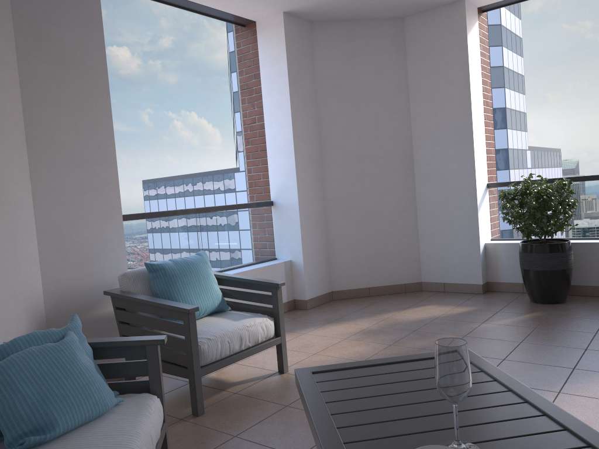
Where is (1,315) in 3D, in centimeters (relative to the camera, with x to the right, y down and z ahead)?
(-146, 45, 255)

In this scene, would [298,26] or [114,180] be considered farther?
[298,26]

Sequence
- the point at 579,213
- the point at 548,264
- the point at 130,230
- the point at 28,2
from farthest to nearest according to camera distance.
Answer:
1. the point at 579,213
2. the point at 548,264
3. the point at 130,230
4. the point at 28,2

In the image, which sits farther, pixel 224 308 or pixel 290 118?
pixel 290 118

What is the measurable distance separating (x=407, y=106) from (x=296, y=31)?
4.56ft

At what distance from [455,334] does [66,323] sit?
272cm

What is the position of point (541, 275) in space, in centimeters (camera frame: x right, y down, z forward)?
(211, 45, 453)

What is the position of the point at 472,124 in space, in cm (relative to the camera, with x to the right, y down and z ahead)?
(170, -99, 511)

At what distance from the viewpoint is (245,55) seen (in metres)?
5.31

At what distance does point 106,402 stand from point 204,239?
108 inches

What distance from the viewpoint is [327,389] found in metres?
1.80

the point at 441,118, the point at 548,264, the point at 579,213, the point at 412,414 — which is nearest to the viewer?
the point at 412,414

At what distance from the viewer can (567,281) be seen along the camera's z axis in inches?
178

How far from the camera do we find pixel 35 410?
1680 millimetres

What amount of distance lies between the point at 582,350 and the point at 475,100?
9.06 feet

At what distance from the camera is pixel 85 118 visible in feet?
11.0

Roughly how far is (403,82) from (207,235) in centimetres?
264

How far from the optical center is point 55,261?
10.4 ft

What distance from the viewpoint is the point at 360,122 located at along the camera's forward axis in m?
5.43

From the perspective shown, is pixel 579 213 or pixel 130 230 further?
pixel 579 213

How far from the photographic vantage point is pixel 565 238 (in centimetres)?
500

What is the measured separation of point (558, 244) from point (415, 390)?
3.34 meters

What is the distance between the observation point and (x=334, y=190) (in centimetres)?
543
